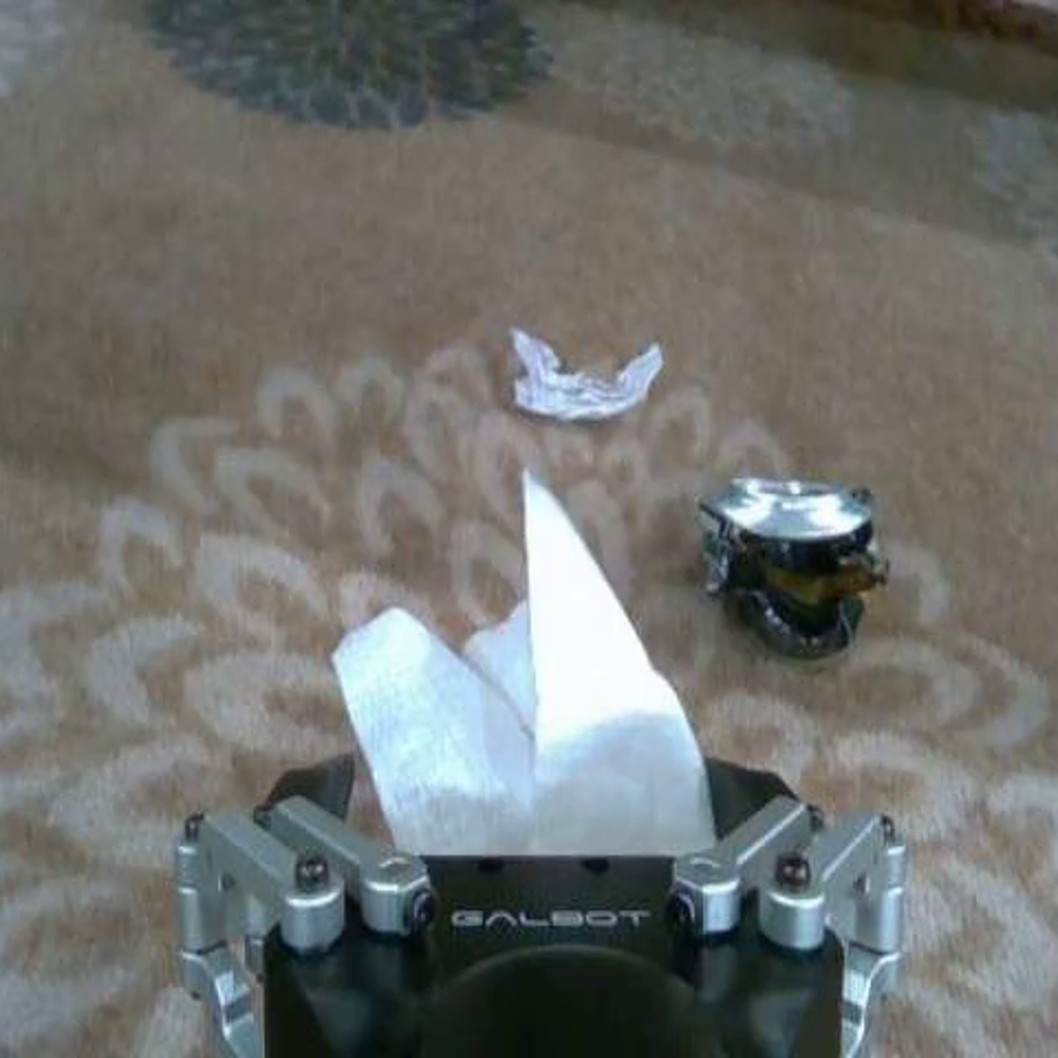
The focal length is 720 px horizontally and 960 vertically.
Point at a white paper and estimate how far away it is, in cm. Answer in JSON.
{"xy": [558, 395], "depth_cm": 37.4}
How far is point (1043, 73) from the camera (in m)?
0.83
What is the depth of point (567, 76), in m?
0.65
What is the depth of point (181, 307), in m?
0.39
